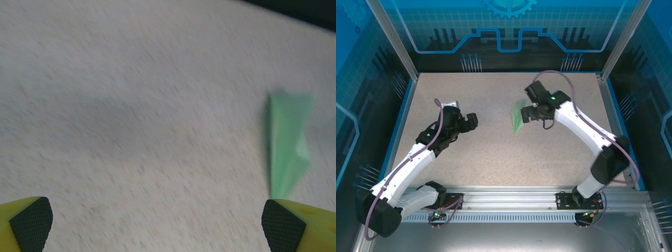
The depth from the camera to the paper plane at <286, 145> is 37.2 centimetres.
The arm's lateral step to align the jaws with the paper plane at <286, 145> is 21.9 centimetres to the right.
